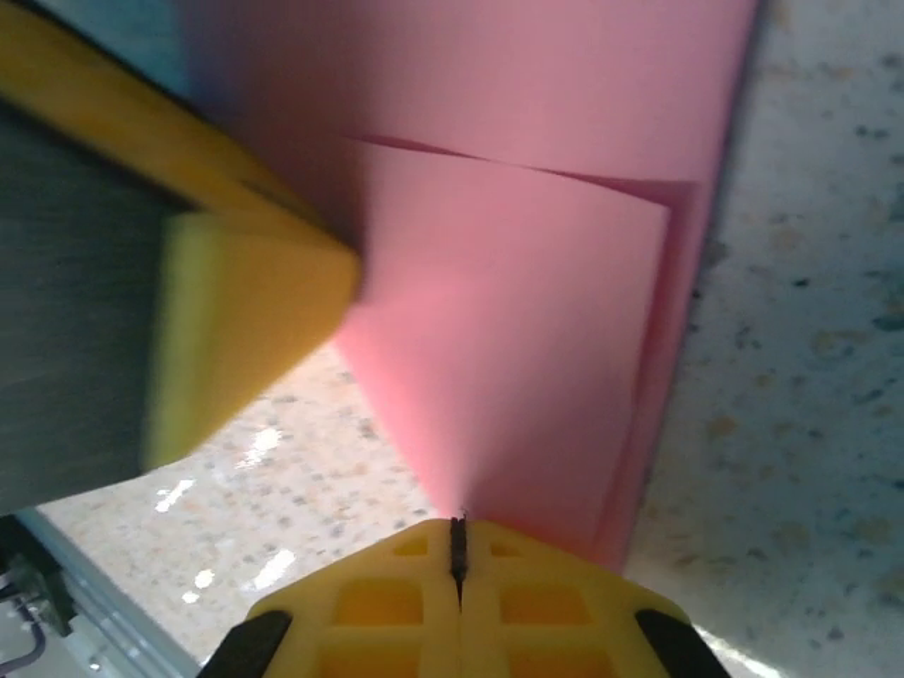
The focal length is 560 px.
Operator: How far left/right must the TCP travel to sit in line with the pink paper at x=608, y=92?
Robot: 17 mm right, more or less.
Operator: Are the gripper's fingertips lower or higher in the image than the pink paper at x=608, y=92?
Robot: The gripper's fingertips are lower in the image.
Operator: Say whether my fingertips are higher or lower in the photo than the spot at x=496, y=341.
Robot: The fingertips are lower in the photo.
